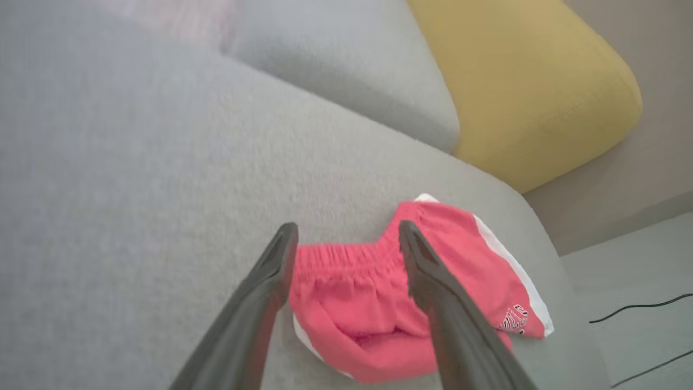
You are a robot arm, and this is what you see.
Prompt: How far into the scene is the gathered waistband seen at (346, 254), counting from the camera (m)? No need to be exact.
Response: ~0.16 m

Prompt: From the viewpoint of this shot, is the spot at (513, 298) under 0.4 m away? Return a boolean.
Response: true

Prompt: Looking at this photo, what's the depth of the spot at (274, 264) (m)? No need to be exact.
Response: ~0.08 m

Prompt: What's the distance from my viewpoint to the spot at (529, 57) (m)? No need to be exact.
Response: ~0.66 m

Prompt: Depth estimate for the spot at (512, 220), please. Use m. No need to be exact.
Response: ~0.50 m

